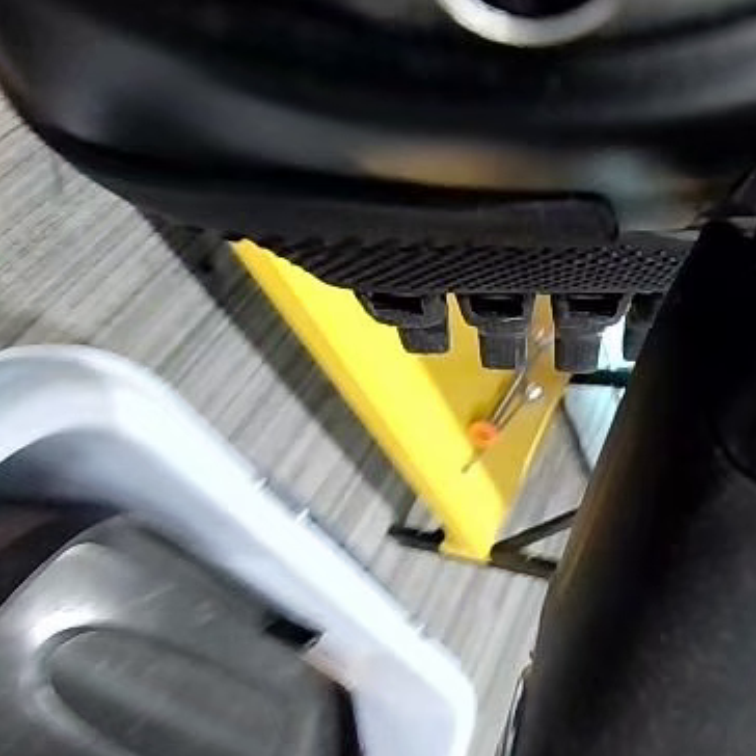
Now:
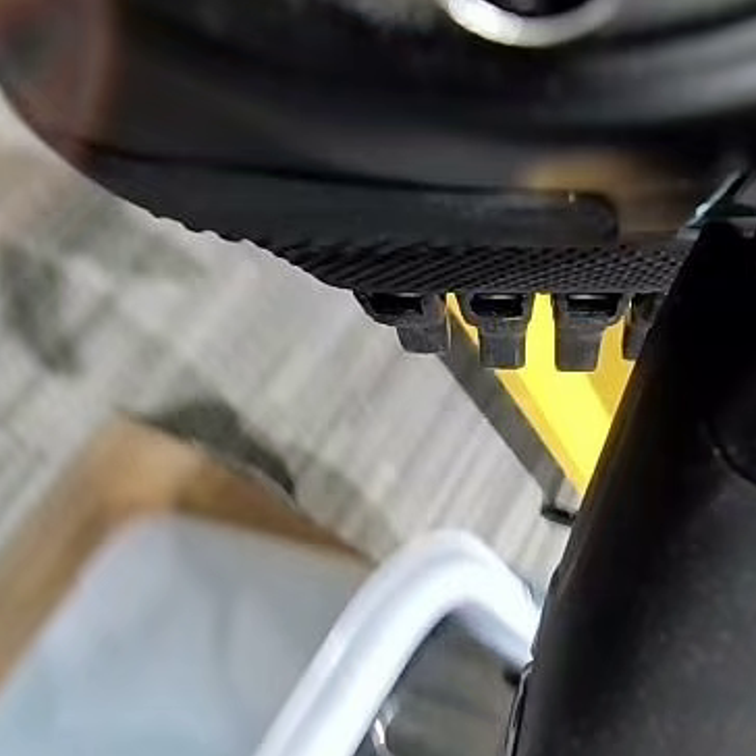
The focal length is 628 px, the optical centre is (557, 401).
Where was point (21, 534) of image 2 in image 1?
out of view
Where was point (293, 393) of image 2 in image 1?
hidden
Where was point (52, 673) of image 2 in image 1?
out of view
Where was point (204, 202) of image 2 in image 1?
on the gripper
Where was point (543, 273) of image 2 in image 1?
on the gripper
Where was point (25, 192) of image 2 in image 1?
out of view
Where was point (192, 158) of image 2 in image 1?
on the gripper
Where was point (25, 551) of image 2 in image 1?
out of view
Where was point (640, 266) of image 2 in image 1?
on the gripper
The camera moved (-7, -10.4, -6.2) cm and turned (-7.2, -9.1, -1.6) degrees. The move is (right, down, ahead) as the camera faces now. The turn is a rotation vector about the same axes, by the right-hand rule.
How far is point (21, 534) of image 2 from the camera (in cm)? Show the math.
In image 1: out of view, so can't triangulate
Estimated depth ≈ 54.9 cm
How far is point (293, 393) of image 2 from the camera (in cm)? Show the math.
In image 1: hidden, so can't triangulate
Estimated depth ≈ 74.5 cm
